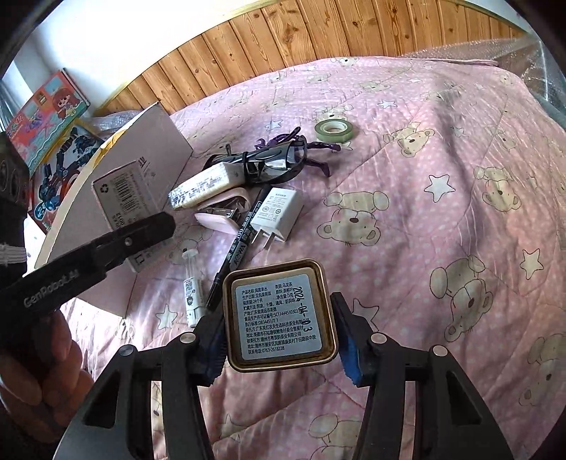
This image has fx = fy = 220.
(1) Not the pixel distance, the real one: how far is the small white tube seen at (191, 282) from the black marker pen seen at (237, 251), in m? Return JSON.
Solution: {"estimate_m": 0.054}
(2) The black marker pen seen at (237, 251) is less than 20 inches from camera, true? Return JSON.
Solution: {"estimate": true}
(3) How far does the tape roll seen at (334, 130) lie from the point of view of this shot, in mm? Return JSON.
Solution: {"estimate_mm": 242}
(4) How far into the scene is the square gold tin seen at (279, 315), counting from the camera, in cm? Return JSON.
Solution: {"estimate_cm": 8.7}
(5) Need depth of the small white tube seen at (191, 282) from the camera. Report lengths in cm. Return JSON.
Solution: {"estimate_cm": 18.7}
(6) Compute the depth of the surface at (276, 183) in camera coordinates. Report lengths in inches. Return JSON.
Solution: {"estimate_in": 8.6}
